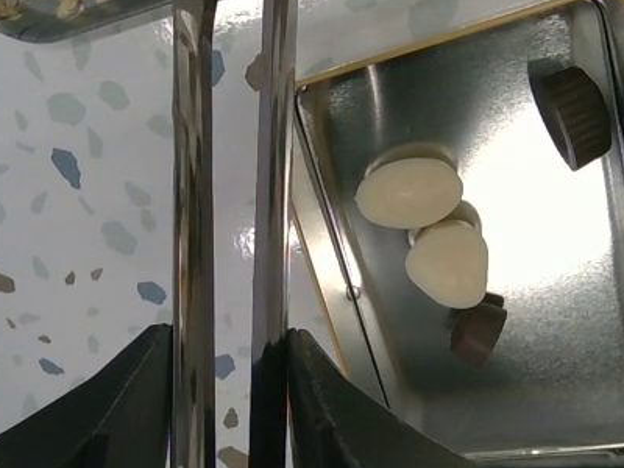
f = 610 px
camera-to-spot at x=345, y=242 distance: 26.5 cm.
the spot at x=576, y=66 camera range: 21.4 cm.
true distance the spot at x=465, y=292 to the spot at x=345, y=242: 5.5 cm.
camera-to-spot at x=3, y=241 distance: 30.8 cm.
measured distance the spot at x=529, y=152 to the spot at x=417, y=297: 7.5 cm.
